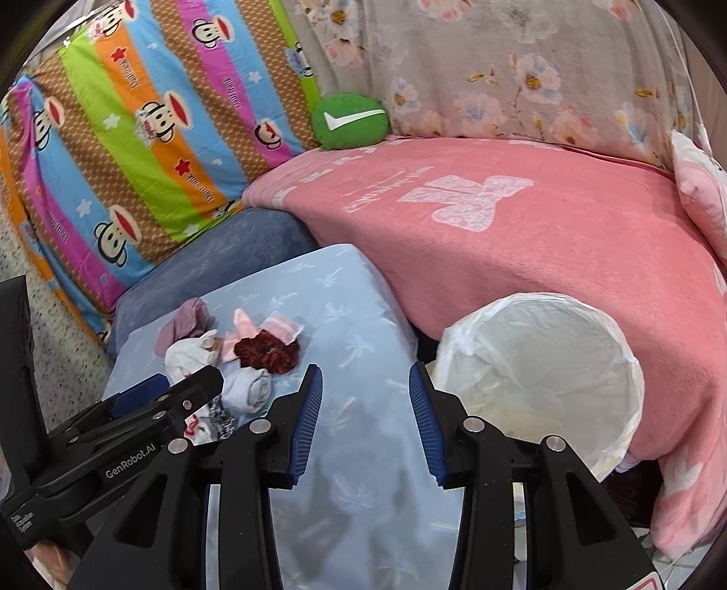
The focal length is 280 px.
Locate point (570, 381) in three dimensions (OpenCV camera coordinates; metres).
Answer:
(0.306, 0.114, 0.329)

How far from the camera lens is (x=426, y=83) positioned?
0.802 meters

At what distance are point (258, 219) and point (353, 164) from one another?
14.42 inches

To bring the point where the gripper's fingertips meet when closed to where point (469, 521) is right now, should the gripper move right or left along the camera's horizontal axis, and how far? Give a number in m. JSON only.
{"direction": "right", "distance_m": 0.023}

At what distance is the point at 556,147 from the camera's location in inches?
24.93

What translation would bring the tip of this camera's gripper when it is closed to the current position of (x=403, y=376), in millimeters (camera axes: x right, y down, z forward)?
(41, 42, 176)

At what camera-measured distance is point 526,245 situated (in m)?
0.354

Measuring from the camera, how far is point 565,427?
0.324 m

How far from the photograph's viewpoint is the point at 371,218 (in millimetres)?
534

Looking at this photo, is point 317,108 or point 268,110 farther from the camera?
point 317,108

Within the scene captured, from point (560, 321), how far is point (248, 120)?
1196 mm

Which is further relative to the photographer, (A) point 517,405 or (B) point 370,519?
(A) point 517,405

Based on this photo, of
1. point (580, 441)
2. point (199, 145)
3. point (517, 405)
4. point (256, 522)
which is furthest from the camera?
point (199, 145)

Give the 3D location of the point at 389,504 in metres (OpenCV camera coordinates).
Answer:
(0.021, 0.176, 0.203)

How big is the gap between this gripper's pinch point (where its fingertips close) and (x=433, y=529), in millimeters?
168

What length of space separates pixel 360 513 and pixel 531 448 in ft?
0.662

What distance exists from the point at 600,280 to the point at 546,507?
34.7 centimetres

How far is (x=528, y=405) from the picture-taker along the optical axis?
39.3cm

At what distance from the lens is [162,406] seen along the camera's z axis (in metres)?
0.100

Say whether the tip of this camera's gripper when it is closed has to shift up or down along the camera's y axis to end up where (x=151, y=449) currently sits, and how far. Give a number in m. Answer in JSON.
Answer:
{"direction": "down", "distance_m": 0.022}

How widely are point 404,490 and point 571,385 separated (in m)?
0.303

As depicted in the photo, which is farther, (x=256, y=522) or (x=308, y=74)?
(x=308, y=74)

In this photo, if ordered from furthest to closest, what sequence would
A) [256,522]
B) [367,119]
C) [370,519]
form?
[367,119]
[370,519]
[256,522]

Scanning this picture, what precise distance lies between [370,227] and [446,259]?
0.177 m

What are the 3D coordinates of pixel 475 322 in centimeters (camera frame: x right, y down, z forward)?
(13.0, 1.9, 31.5)

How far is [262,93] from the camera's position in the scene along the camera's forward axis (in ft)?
2.838

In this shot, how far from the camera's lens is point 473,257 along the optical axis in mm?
390
